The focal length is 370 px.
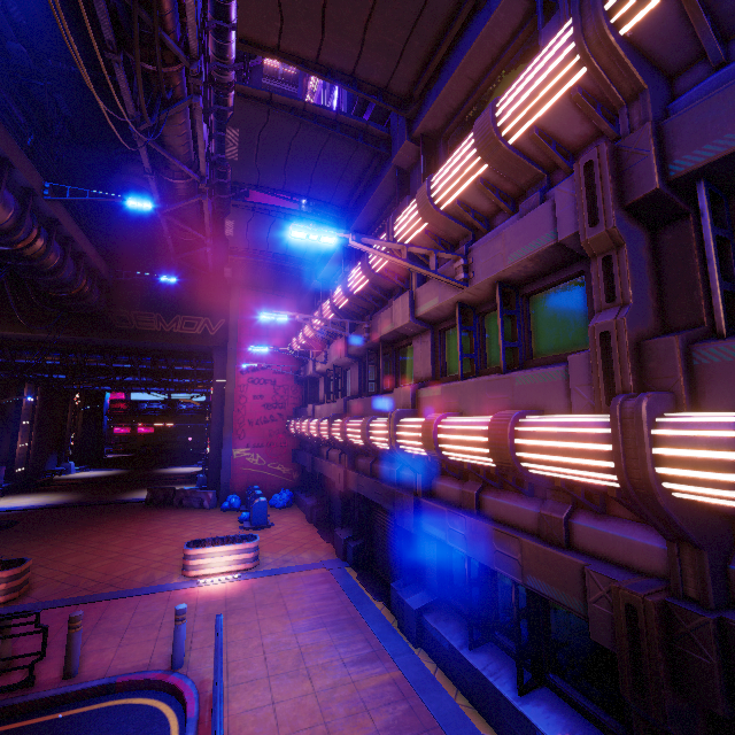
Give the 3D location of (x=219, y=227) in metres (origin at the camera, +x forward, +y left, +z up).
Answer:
(24.52, 9.84, 9.31)

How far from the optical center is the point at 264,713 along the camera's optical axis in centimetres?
591

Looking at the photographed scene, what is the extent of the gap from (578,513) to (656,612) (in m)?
1.55

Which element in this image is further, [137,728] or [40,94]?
[40,94]

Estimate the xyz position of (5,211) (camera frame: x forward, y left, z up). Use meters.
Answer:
(11.37, 11.21, 4.81)

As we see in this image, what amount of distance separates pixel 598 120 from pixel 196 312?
22672 millimetres

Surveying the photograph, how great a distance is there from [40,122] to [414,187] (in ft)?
82.2

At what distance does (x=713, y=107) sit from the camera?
3436 mm

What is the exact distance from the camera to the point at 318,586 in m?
10.5

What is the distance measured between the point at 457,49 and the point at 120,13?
822 centimetres

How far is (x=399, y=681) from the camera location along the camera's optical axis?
6.64m

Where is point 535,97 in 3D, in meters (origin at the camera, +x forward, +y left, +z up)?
(4.80, -2.20, 3.53)

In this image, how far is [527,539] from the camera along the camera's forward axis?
5191 millimetres

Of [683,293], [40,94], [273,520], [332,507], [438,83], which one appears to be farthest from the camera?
[40,94]

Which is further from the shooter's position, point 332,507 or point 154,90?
point 332,507

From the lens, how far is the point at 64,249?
658 inches

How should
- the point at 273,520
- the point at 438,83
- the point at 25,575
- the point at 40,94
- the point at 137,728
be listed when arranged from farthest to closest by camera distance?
the point at 40,94 → the point at 273,520 → the point at 25,575 → the point at 438,83 → the point at 137,728

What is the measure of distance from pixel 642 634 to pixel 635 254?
12.4 ft

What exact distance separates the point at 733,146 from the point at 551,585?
509 centimetres

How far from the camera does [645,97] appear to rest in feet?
13.0

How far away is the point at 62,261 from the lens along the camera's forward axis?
50.1 feet

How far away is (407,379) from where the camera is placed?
1037cm
